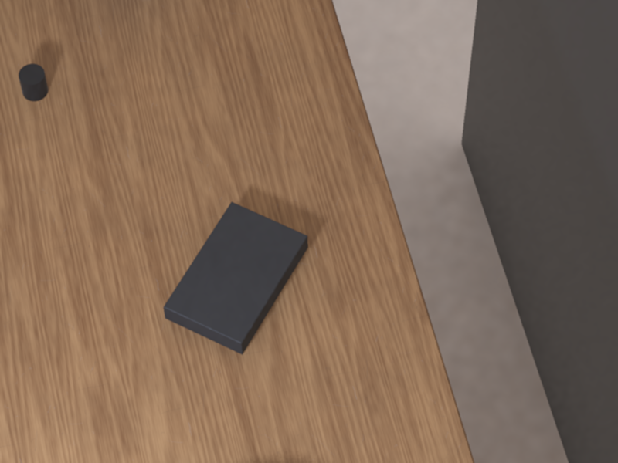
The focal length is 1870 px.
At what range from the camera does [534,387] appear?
112.18 inches

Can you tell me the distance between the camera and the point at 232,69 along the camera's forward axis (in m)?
2.058

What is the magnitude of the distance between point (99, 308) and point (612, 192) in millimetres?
692

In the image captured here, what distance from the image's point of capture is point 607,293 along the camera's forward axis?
2374mm

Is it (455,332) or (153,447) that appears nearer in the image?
(153,447)

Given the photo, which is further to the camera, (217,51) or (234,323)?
(217,51)

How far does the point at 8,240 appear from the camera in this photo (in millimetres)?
1947

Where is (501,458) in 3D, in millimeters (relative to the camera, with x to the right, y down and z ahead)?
(288, 340, 2789)

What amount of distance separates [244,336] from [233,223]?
132mm

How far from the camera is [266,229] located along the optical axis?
75.64 inches

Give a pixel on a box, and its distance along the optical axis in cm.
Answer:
(235, 278), 189.2 cm

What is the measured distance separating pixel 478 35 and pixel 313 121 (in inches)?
32.70

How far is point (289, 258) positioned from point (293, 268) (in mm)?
19

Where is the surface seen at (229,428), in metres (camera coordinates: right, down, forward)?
(-0.078, 0.194, 1.833)

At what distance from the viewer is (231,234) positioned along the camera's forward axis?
6.293 ft

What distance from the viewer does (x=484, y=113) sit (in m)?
2.862

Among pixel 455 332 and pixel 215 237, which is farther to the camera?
pixel 455 332

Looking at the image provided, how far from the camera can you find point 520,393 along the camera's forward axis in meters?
2.845
